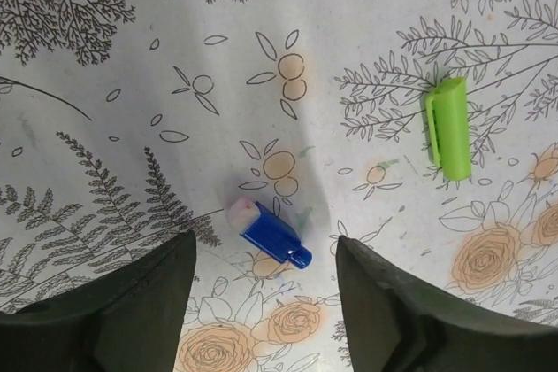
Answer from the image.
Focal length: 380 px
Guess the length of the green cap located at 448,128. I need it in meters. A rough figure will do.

0.04 m

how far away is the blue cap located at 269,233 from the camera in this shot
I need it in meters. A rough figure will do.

0.15 m

